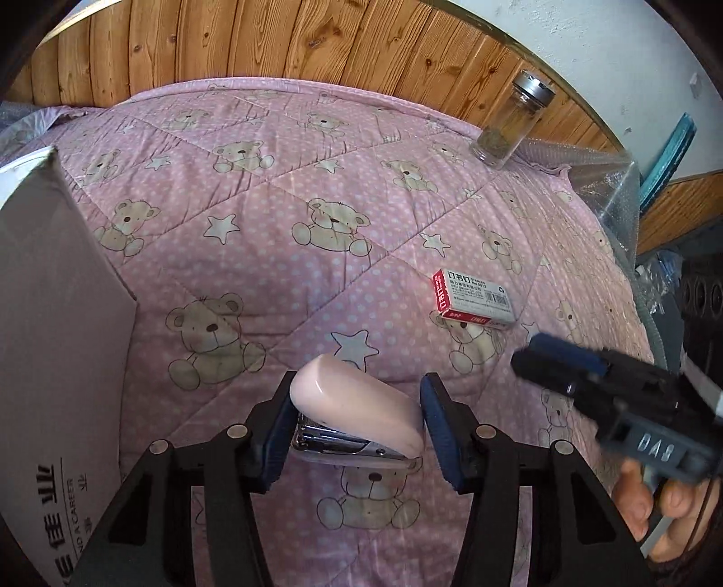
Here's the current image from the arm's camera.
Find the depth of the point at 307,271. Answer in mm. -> Approx. 185 millimeters
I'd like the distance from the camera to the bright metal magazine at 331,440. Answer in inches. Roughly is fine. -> Approx. 4 inches
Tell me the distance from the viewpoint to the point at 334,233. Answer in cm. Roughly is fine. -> Approx. 21 centimeters
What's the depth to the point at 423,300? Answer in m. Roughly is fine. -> Approx. 0.20 meters
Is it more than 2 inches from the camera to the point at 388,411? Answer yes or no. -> Yes
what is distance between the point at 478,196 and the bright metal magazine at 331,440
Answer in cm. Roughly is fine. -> Approx. 32 centimeters
